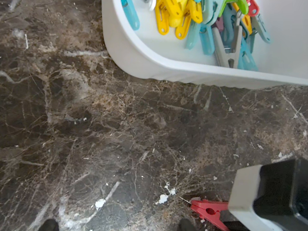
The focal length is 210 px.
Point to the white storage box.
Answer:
(178,71)

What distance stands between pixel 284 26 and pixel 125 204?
274mm

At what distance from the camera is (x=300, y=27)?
0.280m

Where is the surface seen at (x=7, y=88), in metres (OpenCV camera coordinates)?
(-0.118, -0.020, 0.154)

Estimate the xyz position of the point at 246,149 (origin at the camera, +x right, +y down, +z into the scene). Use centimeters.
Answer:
(10.6, 3.7, 27.9)

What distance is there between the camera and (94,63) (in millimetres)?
194

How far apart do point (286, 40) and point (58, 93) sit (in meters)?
0.276

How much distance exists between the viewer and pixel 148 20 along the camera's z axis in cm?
22.8

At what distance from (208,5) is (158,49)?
68 millimetres

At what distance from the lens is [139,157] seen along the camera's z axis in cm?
20.7

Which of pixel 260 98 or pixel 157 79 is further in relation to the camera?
pixel 260 98

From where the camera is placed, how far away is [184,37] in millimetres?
247

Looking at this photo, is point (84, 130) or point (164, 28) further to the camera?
point (164, 28)

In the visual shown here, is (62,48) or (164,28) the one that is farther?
(164,28)

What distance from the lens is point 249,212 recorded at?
13.5 cm

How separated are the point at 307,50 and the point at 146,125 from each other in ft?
0.663

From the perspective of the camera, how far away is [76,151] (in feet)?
0.580

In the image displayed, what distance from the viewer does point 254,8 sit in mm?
283
